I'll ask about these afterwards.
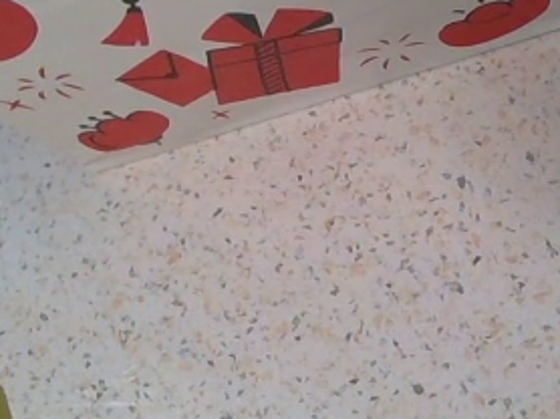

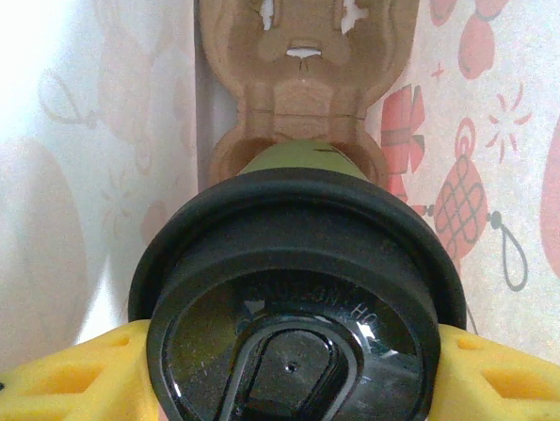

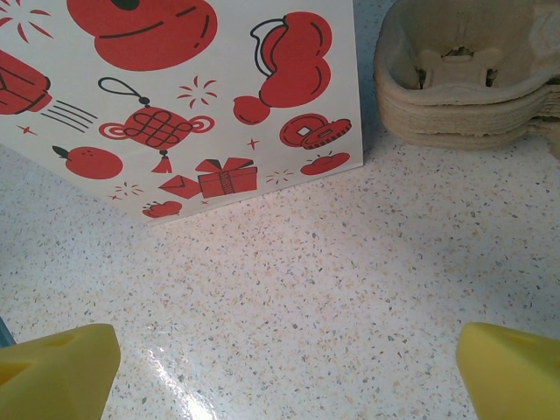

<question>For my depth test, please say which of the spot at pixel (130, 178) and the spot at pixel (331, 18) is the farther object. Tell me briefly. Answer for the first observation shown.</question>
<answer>I think the spot at pixel (130, 178).</answer>
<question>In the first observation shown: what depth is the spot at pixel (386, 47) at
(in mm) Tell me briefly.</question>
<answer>About 282 mm from the camera.</answer>
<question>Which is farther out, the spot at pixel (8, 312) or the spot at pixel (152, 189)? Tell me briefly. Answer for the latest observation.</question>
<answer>The spot at pixel (8, 312) is the more distant one.</answer>
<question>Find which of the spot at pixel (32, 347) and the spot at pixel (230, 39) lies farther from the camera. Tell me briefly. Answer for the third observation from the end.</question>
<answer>The more distant is the spot at pixel (32, 347).</answer>
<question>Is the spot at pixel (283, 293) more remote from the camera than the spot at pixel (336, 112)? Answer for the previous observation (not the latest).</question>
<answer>nope</answer>
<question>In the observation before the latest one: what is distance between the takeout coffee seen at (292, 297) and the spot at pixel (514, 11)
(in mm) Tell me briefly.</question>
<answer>About 102 mm apart.</answer>
